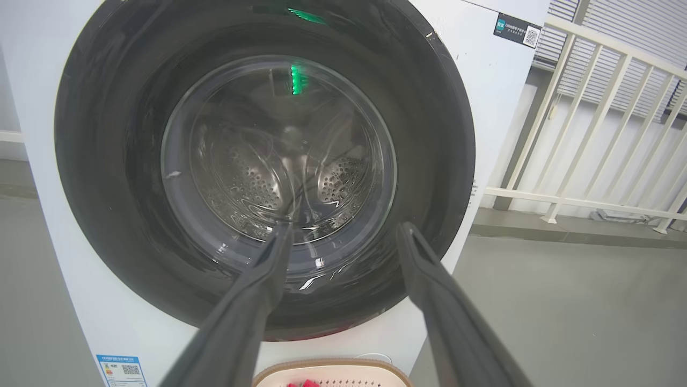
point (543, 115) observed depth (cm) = 142.4
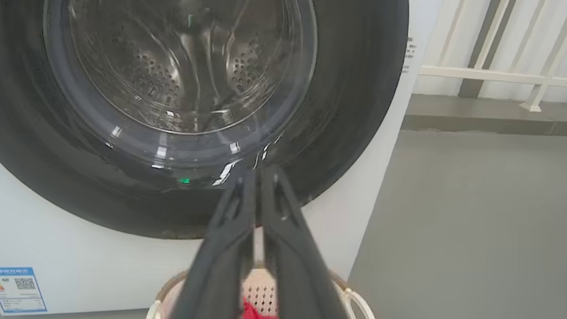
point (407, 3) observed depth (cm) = 37.7
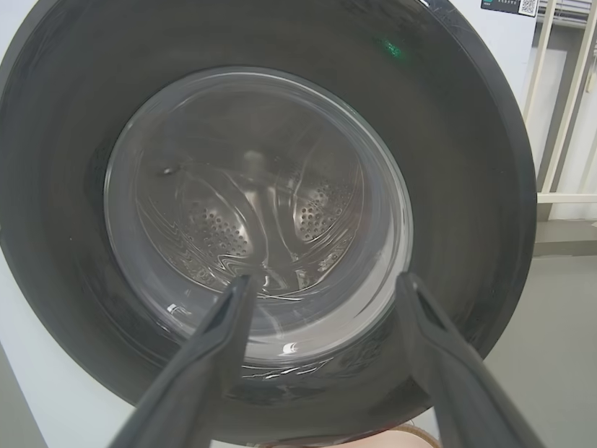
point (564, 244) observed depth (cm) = 145.4
